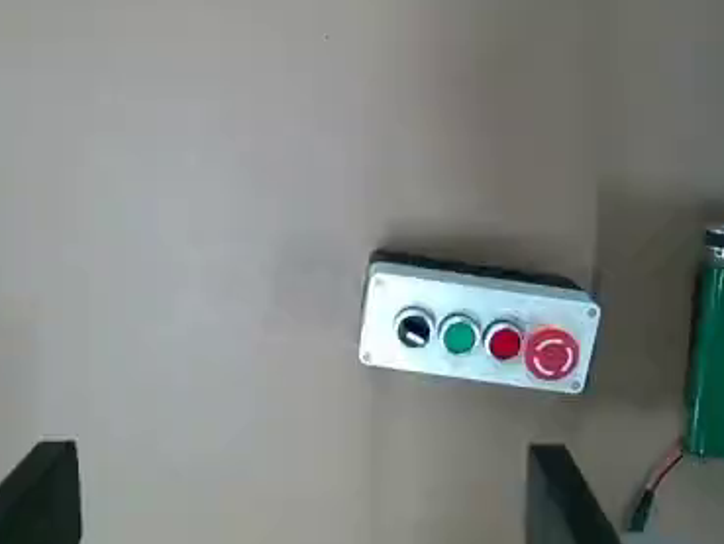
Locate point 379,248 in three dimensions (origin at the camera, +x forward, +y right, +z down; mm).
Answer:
(616, 14, -20)

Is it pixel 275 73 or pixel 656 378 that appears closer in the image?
pixel 275 73

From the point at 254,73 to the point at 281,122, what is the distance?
43 mm

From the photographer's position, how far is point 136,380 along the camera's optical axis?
2.114 feet

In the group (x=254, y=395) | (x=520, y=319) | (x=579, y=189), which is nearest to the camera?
(x=520, y=319)

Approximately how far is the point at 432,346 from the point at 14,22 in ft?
1.31

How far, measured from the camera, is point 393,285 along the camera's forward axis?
55.7 cm

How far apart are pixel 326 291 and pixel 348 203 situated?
75mm

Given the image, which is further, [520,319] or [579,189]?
[579,189]

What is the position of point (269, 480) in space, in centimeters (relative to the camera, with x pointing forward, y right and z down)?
(67.1, -8.0, 17.8)

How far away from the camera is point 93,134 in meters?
0.59

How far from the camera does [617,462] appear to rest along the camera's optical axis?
0.67m

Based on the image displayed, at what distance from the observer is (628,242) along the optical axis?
618mm

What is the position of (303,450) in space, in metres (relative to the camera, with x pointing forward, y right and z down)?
(0.664, -0.051, 0.152)

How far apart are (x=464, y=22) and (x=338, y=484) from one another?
0.40m

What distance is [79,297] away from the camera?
24.55 inches

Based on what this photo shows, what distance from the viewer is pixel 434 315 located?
1.835 ft

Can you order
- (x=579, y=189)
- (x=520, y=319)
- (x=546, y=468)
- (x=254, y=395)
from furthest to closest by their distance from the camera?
(x=254, y=395) → (x=579, y=189) → (x=520, y=319) → (x=546, y=468)

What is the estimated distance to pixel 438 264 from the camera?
0.61m

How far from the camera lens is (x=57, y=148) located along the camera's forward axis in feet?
1.93

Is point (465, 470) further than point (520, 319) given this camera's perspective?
Yes

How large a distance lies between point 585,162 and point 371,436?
0.948 ft

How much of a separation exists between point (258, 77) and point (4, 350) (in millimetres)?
312
